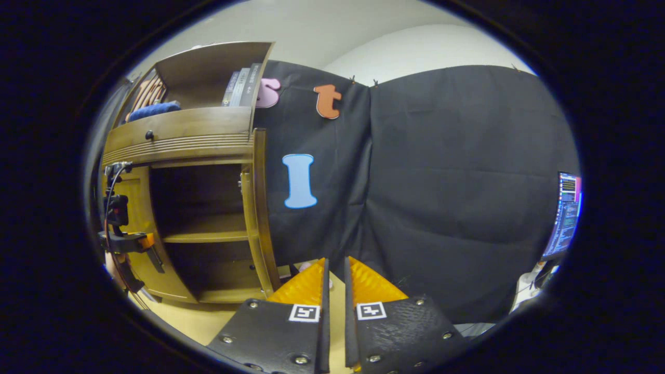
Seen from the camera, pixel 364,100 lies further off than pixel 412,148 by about 23 centimetres.
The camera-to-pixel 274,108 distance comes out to 75 centimetres.
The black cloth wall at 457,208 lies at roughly 59 centimetres from the camera.
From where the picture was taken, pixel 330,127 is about 92 centimetres away.
